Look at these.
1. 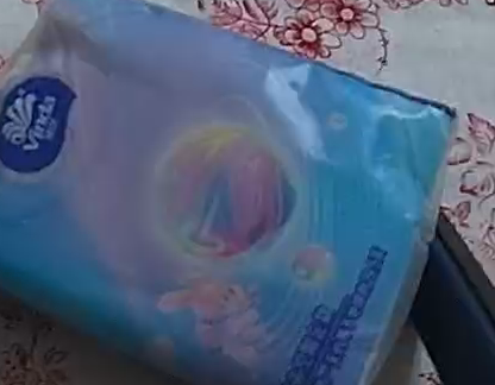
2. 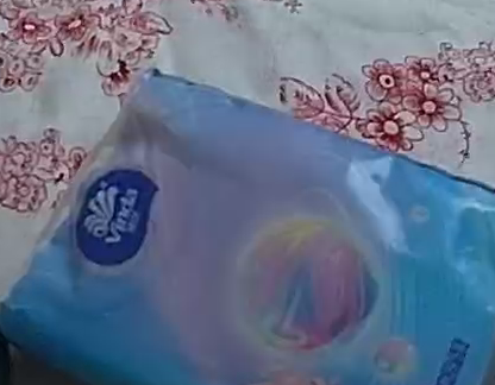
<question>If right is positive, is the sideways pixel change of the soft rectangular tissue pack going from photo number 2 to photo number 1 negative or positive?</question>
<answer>negative</answer>
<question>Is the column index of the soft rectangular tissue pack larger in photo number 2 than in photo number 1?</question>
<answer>yes</answer>
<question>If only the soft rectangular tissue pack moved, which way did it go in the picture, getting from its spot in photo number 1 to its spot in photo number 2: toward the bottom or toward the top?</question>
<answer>toward the bottom</answer>
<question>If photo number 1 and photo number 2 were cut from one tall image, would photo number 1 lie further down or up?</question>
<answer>down</answer>
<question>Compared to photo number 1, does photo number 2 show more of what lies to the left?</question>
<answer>yes</answer>
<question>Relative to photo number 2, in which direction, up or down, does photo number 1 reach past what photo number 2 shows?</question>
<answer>down</answer>
